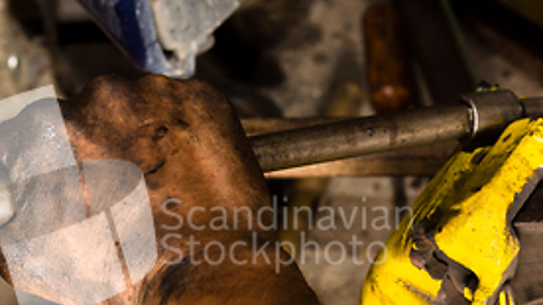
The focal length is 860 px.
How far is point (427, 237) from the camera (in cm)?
47.1
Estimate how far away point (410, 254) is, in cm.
47.9
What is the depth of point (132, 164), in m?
0.458
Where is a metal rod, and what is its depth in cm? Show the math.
Position in the image: (361, 136)
Endpoints: (254, 152), (469, 119)
Size in the image = √((469 - 254)² + (152 - 119)²) = 218 px
Actual size ≈ 13.0 cm
Distance from the camera = focal length · actual size / size in the image = 860 · 13.0 / 218 = 51.3 cm
